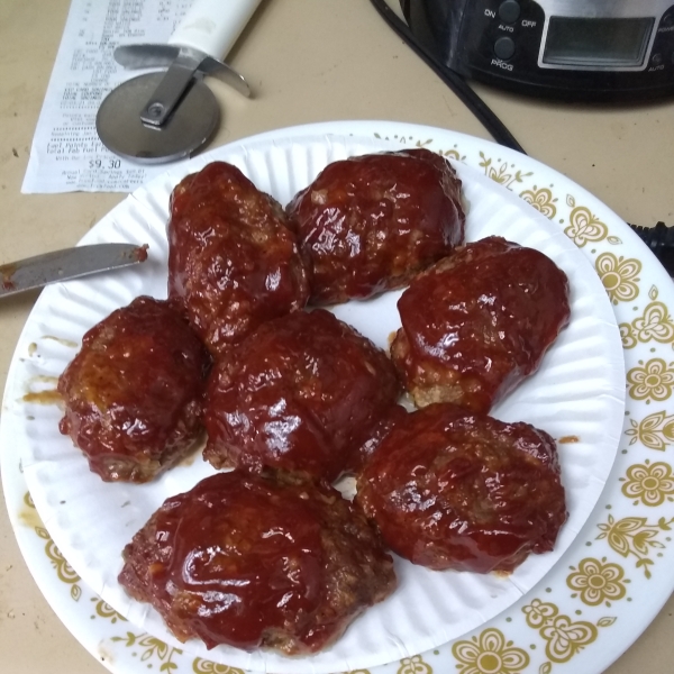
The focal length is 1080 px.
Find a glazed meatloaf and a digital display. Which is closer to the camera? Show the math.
Glazed meatloaf: pixel (258, 563), depth ≈ 39.0 cm
Digital display: pixel (597, 42), depth ≈ 51.5 cm
Depths: 39.0 < 51.5
Answer: glazed meatloaf
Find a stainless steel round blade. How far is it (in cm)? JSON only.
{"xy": [155, 138], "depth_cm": 56.8}
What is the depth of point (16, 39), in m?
0.63
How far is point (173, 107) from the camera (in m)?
0.58
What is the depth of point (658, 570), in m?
0.42
